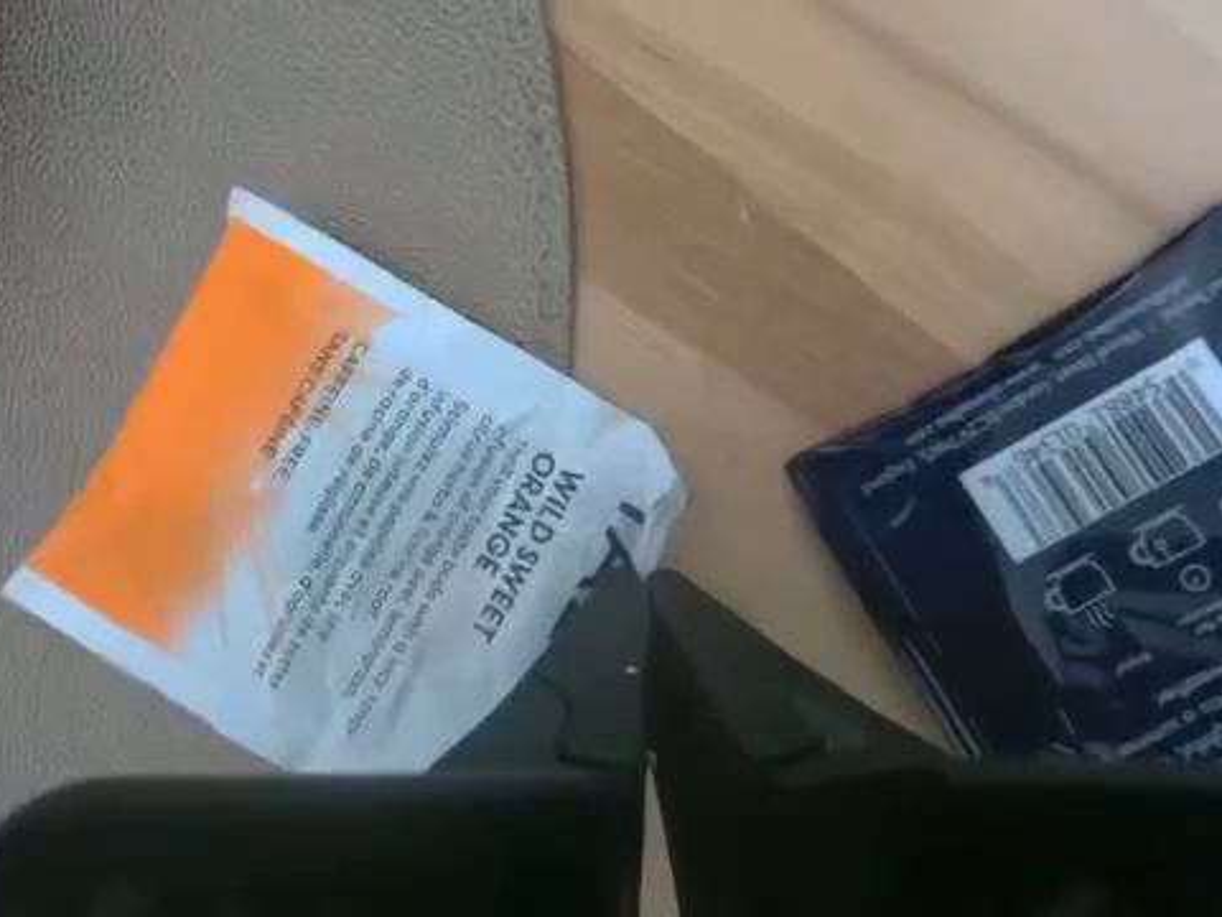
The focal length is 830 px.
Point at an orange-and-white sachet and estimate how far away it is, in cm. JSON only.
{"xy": [311, 485], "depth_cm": 11.7}
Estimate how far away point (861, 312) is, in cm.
10.6
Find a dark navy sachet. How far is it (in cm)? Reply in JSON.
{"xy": [1108, 510], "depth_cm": 9.6}
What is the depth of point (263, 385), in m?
0.118
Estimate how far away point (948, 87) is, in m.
0.104
